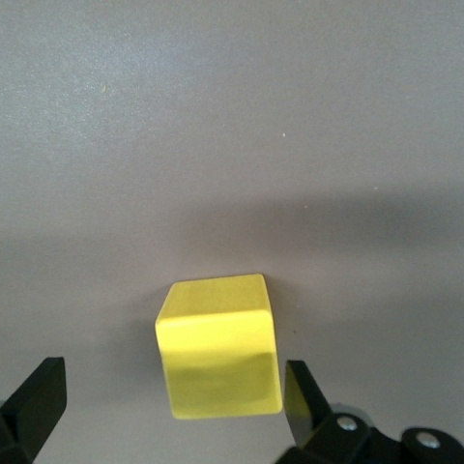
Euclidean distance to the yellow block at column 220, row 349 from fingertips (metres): 0.027
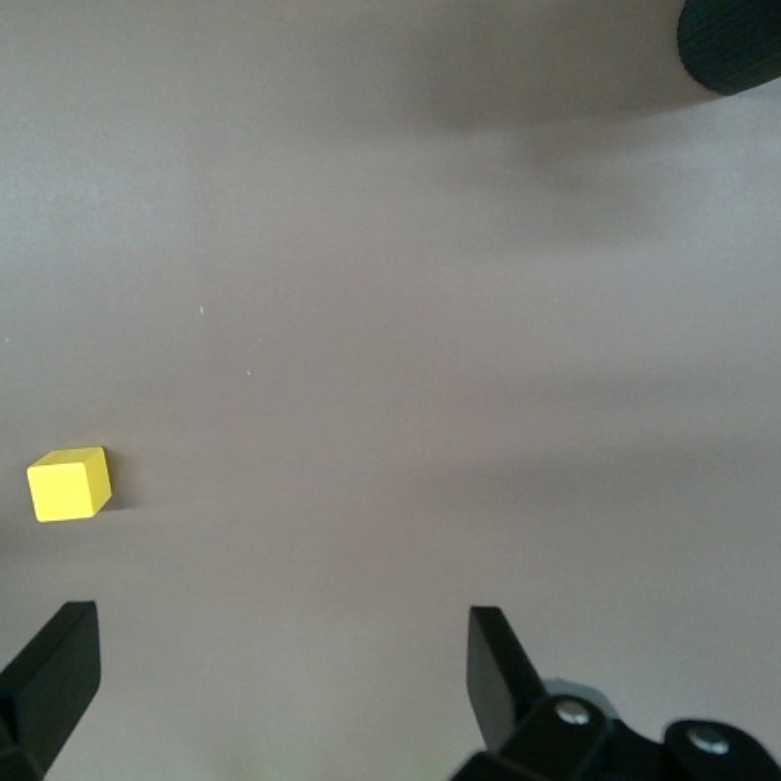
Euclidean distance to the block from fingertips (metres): 0.412
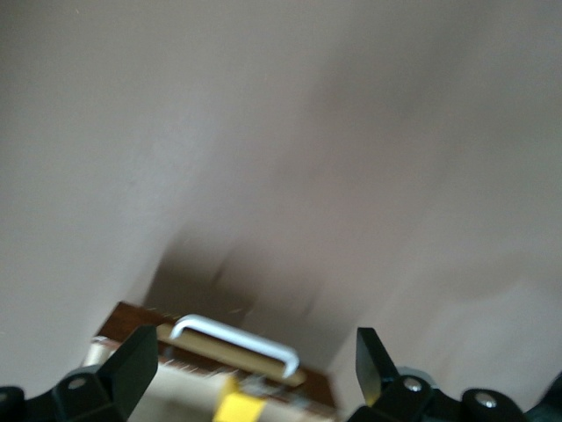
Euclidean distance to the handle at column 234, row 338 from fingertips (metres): 0.289
